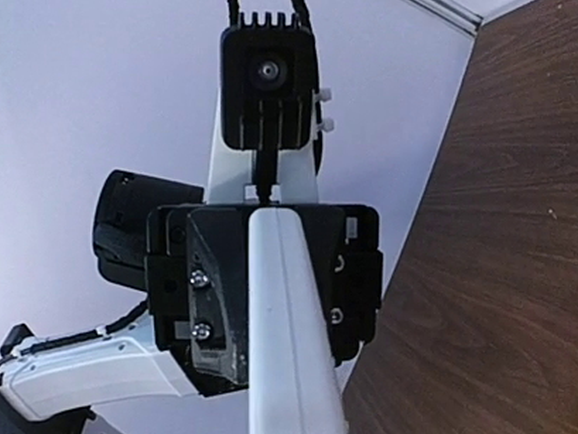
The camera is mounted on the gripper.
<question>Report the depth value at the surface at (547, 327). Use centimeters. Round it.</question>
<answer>35 centimetres</answer>
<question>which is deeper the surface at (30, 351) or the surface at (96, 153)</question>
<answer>the surface at (96, 153)</answer>
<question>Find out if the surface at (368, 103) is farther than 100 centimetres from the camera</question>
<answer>no</answer>
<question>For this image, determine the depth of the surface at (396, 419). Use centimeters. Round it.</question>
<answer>51 centimetres</answer>
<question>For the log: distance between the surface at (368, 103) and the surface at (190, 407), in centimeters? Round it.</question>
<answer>54 centimetres</answer>
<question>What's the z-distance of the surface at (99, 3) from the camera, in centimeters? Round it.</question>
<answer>62 centimetres</answer>
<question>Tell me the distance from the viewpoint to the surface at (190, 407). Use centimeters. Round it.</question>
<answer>69 centimetres</answer>
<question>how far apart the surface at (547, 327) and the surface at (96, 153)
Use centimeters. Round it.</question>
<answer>59 centimetres</answer>
